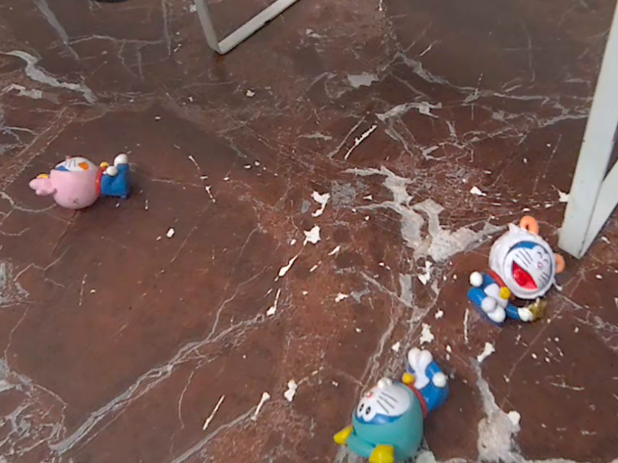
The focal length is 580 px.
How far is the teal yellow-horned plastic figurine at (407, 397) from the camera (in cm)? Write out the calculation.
Actual span ≈ 4.6 cm
Opposite edges: (366, 458), (434, 360)
Apparent span = √((434 - 366)² + (458 - 360)²) = 119 px
Depth = focal length × actual span / apparent span = 580 × 4.6 / 119 = 22.4 cm
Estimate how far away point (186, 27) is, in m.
0.468
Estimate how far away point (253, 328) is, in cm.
29.0
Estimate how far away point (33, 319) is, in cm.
30.6
